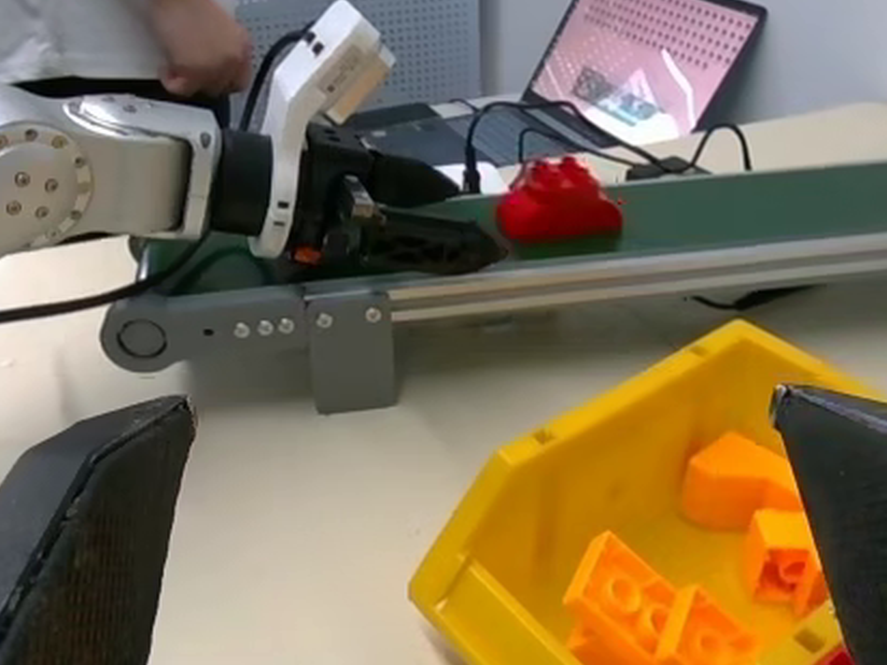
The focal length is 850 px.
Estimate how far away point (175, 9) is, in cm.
79.1
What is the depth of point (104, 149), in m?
0.343
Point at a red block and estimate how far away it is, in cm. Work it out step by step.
Pixel: (556, 203)
Opposite edges: (497, 206), (604, 194)
Size in pixels = sqrt((604 - 497)**2 + (206 - 194)**2) = 108 px
Actual size ~ 5.5 cm
Distance from the camera = focal length * actual size / size in pixels = 850 * 5.5 / 108 = 43.3 cm
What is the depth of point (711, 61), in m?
1.070
